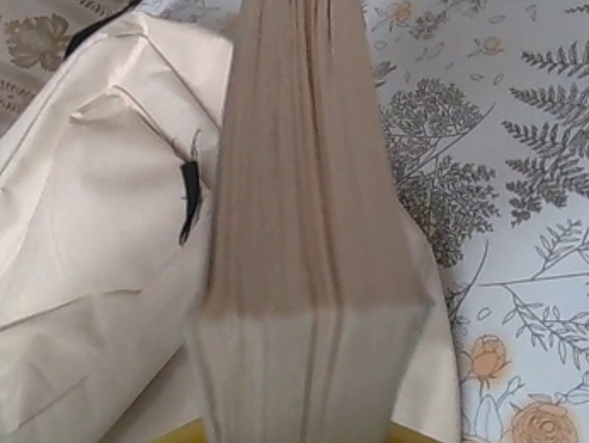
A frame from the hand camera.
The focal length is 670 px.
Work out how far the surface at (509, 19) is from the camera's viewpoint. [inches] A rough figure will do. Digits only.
14

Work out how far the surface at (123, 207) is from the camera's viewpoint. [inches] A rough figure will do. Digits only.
15

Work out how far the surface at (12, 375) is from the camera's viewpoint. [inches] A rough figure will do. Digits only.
18

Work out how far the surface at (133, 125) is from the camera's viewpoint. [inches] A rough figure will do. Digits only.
16

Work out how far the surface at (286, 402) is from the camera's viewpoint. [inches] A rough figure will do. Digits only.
2

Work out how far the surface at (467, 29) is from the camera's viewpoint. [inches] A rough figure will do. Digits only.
14

